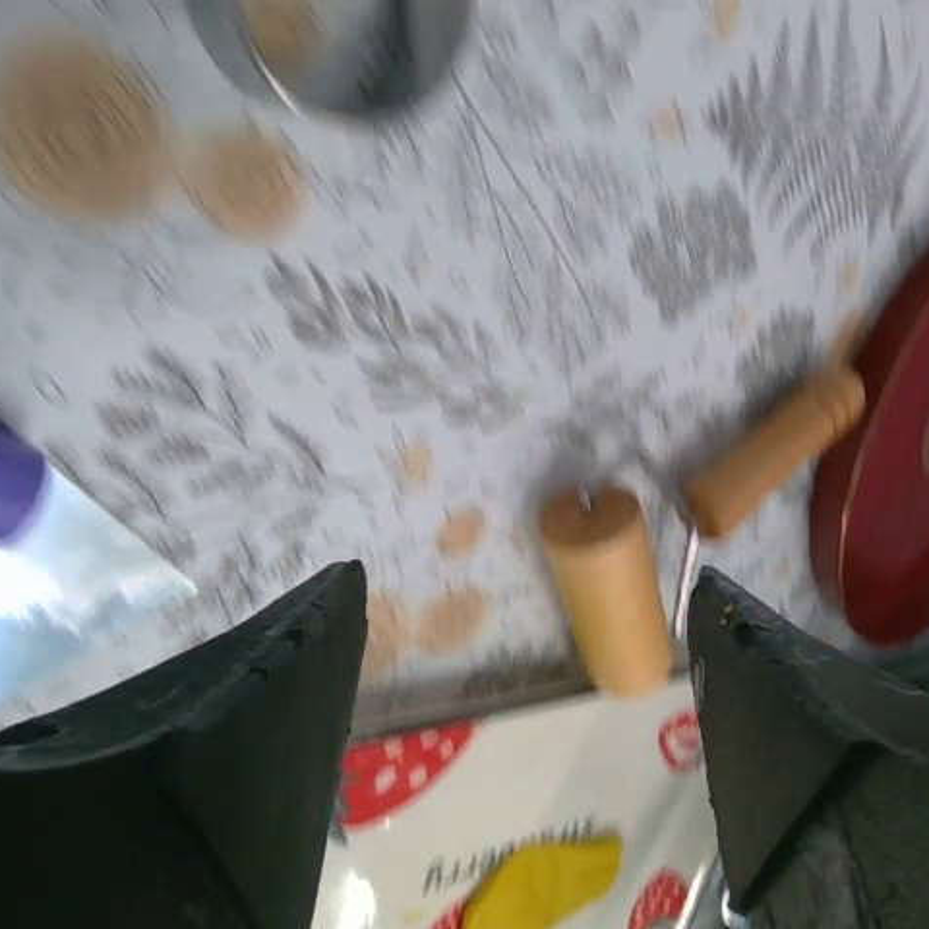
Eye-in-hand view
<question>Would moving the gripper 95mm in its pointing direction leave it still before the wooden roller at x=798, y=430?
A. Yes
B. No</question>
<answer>A</answer>
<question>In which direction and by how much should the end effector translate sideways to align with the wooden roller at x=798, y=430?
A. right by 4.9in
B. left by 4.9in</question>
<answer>A</answer>
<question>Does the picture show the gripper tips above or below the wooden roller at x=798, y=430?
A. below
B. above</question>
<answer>A</answer>
